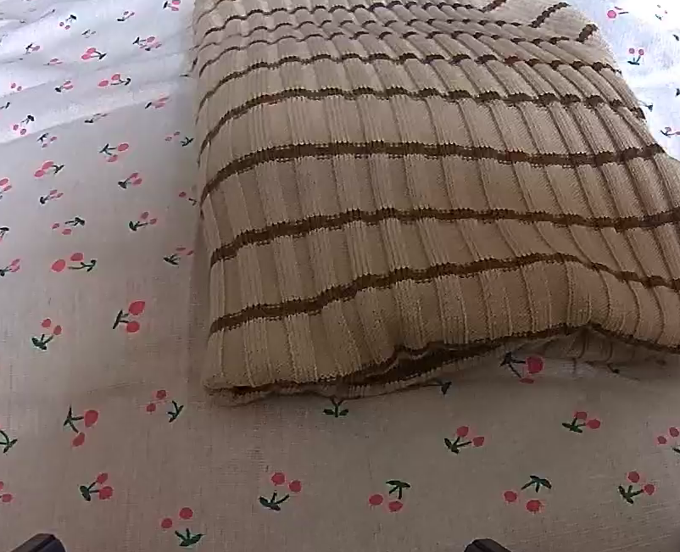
nearer the camera? the spot at pixel (674,309) or the spot at pixel (28,294)
The spot at pixel (674,309)
closer one? the spot at pixel (11,68) / the spot at pixel (413,259)
The spot at pixel (413,259)
quick check: the spot at pixel (275,465) or the spot at pixel (498,21) closer to cam?
The spot at pixel (275,465)
I need to know: is the spot at pixel (619,392) over 9.5 cm from the camera?
Yes
